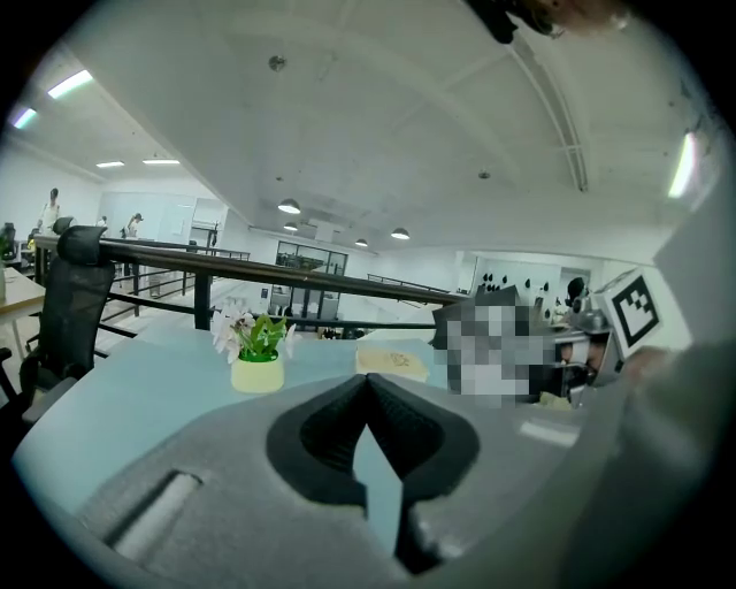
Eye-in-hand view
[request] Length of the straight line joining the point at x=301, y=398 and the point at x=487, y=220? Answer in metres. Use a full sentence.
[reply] The actual distance between the point at x=301, y=398 and the point at x=487, y=220 is close to 4.38 m.
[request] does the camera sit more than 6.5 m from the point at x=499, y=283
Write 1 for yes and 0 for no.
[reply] 0
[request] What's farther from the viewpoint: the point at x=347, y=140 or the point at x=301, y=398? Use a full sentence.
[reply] From the camera's viewpoint, the farther of the point at x=347, y=140 and the point at x=301, y=398 is the point at x=347, y=140.
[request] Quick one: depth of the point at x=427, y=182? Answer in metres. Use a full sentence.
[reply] Along the camera's viewing axis, the point at x=427, y=182 is 3.25 m out.
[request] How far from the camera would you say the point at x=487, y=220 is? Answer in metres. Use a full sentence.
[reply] The image puts the point at x=487, y=220 at a depth of 3.20 m.
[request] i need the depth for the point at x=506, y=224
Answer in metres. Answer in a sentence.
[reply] The distance from the camera to the point at x=506, y=224 comes out to 2.89 m.
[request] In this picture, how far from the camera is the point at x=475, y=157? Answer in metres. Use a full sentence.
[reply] From where the picture was taken, the point at x=475, y=157 is about 2.23 m away.
